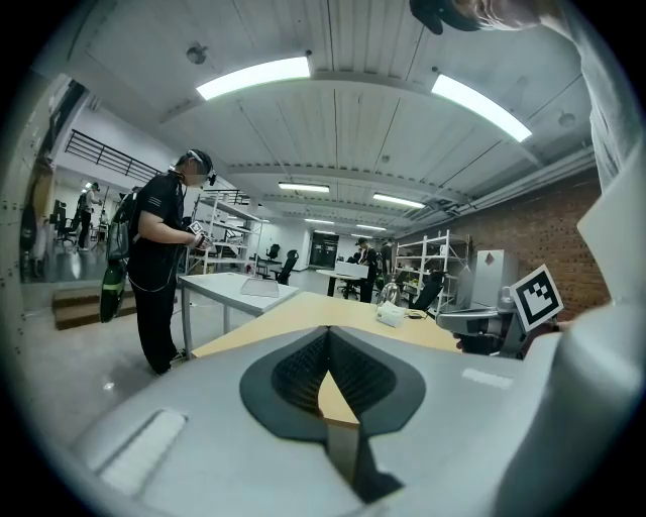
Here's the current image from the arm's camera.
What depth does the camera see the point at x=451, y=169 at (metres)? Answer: 2.021 m
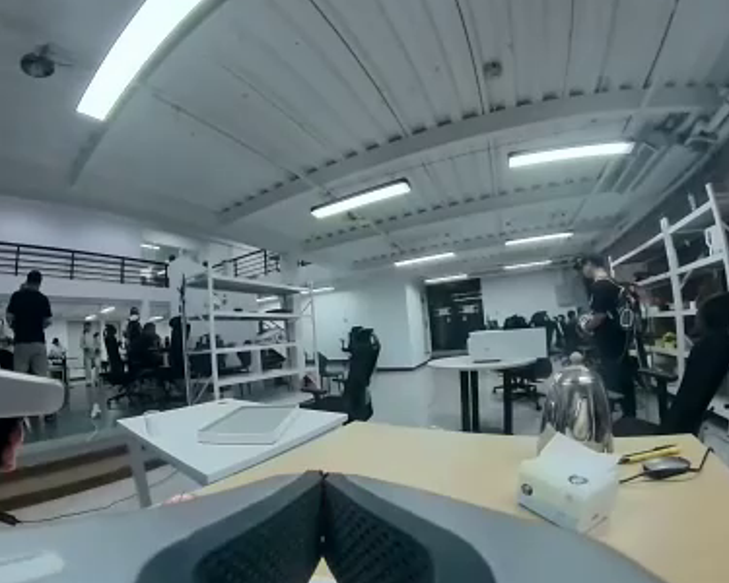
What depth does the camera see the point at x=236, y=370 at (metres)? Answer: 3.835 m
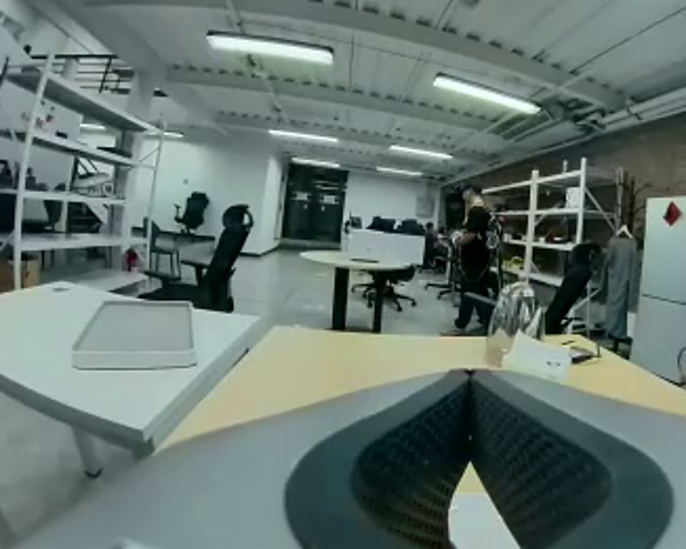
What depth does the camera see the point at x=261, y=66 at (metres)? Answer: 3.390 m
